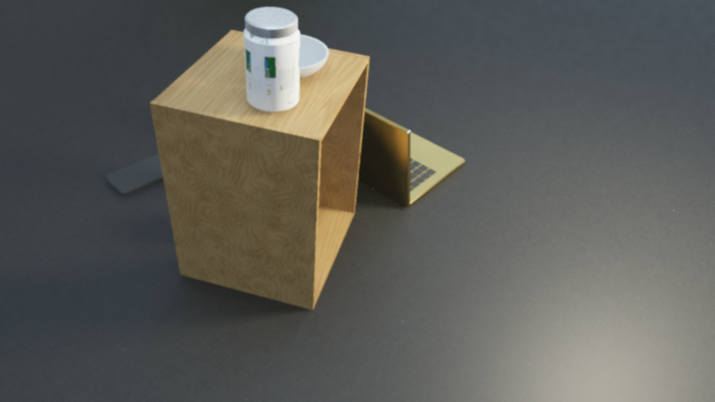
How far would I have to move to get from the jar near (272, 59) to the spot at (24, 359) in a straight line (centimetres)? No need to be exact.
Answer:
53 cm
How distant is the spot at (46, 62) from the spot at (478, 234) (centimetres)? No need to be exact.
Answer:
112 cm
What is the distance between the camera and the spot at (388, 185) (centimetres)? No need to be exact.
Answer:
108 cm
